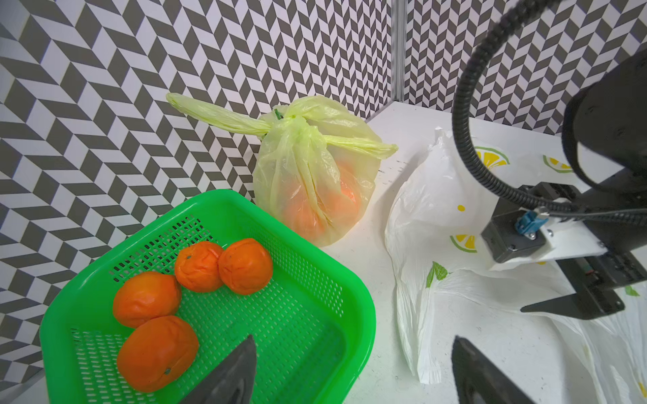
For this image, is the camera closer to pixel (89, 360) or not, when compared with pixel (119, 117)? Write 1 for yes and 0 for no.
1
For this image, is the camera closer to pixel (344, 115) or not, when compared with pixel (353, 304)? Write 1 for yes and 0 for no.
0
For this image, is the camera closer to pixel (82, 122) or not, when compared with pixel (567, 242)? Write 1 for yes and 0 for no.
0
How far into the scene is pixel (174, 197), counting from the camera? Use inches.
Approx. 15.4 inches.
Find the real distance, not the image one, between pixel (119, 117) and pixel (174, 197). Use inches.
Approx. 5.0 inches.
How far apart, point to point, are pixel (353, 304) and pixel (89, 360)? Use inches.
Approx. 12.1 inches.
